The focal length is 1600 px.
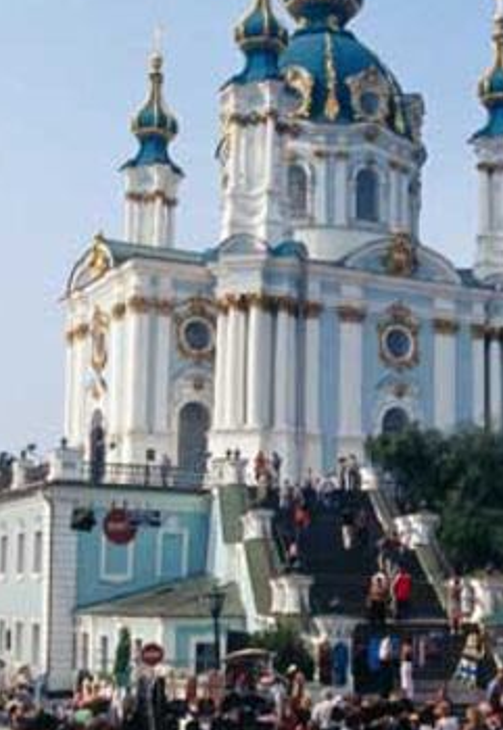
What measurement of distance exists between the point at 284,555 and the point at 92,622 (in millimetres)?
5509

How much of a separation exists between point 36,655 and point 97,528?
11.5ft

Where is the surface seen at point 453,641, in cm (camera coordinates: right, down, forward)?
(356, 486, 2808)

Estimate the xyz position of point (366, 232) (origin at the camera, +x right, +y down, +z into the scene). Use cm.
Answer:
(380, -439, 5298)

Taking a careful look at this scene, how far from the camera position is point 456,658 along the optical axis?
27.8 m

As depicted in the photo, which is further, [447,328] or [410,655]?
[447,328]

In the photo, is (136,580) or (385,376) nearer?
(136,580)

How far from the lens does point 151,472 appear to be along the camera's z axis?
40.9 m

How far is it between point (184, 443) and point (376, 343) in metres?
6.85

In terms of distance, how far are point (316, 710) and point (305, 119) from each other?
123 feet

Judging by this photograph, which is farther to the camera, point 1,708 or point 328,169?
point 328,169

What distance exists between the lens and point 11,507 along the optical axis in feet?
135

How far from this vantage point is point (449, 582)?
31797 mm

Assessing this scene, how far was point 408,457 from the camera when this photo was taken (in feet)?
139

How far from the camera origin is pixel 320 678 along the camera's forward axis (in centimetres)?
2710

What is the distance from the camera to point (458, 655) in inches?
1094

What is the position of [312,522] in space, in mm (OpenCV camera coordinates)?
(1337, 3479, 35390)

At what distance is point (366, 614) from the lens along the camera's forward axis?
2936cm

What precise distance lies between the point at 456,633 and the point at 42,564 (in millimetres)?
12823

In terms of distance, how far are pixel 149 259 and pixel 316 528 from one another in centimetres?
1660

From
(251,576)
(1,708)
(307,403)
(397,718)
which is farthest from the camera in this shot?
(307,403)

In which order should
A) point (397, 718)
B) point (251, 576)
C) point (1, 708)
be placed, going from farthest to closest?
point (251, 576), point (1, 708), point (397, 718)

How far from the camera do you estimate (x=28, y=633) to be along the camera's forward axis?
39.2 metres
